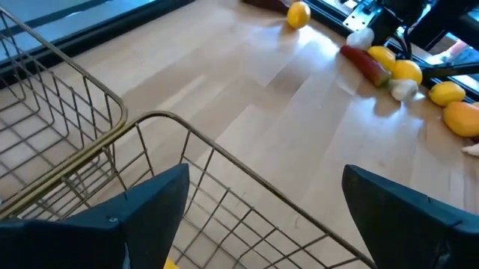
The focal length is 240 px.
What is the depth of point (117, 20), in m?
0.392
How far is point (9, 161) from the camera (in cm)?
25.5
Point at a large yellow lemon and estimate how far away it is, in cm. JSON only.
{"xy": [298, 16], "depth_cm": 52.8}
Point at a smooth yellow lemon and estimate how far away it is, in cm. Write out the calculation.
Position in the image: (446, 93)
Opposite edges: (443, 82), (450, 102)
Span in the image = √((450 - 443)² + (102 - 82)²) = 21 px
Physical span ≈ 4.5 cm
Depth = focal length · physical span / span in the image = 240 · 4.5 / 21 = 51.4 cm
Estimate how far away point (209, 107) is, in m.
0.366
